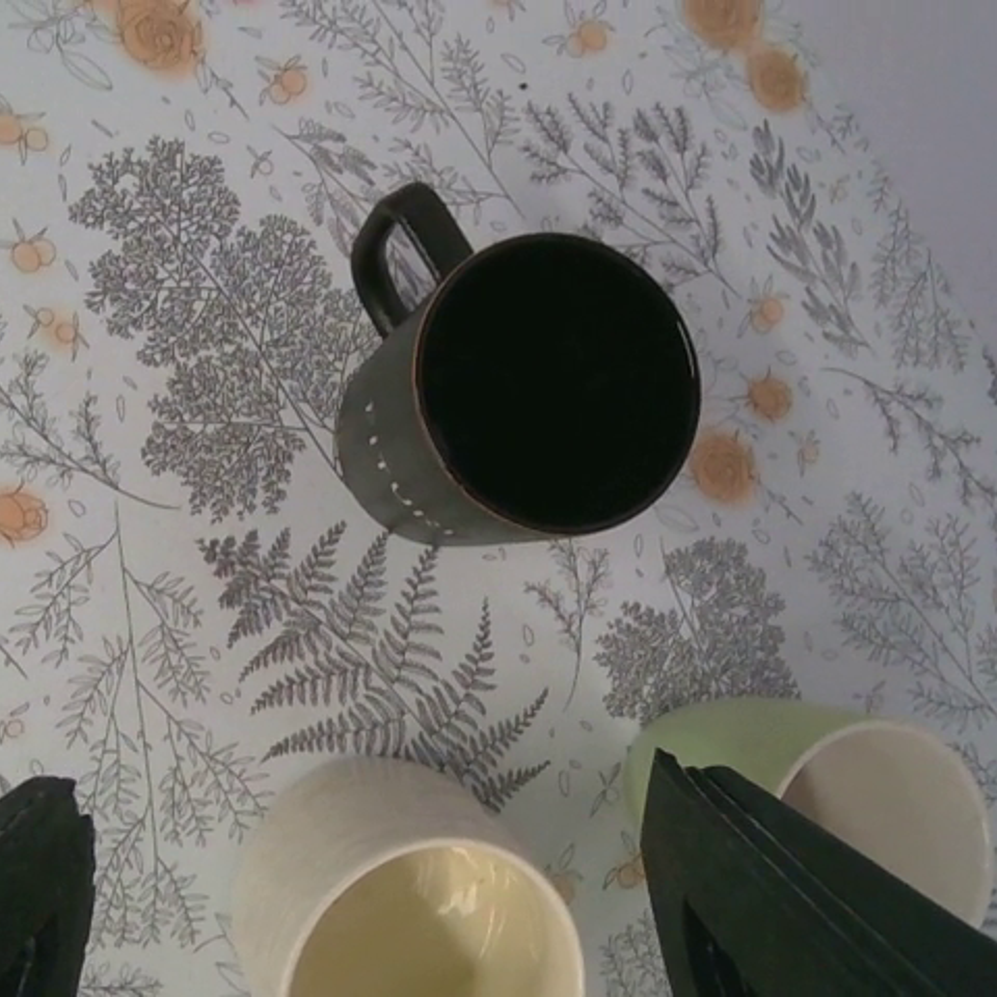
To be level with the cream mug @ <393, 902>, the gripper must still advance 6.4 inches.
The remaining forward travel before the fingers are even with the black cup @ <522, 403> is 9.2 inches.
Along the tool axis, the pale green mug @ <863, 769> sits beyond the tool tip by 6.4 inches.
The left/right displacement of the pale green mug @ <863, 769> relative to the tool tip is 6.2 inches to the right.
Pointing the TCP at the cream mug @ <393, 902> means moving it in the image down.
Laterally, the cream mug @ <393, 902> lies away from the gripper tips by 0.1 inches to the right.
